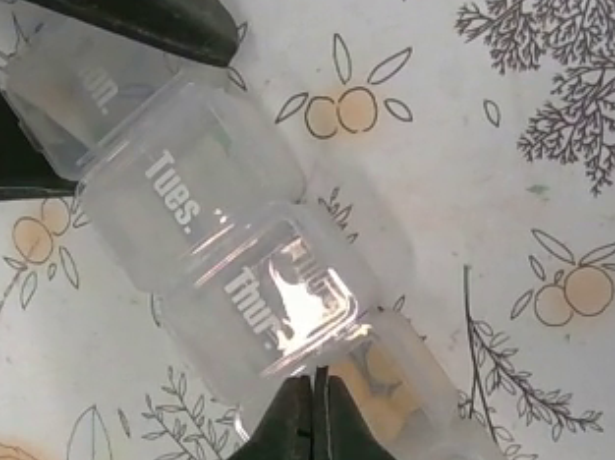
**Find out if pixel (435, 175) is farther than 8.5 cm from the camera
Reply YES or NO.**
YES

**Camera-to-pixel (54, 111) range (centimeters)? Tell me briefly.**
About 16.6 cm.

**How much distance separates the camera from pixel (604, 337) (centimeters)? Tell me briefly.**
Looks like 15.4 cm.

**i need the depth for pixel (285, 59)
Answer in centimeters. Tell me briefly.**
17.1 cm or so.

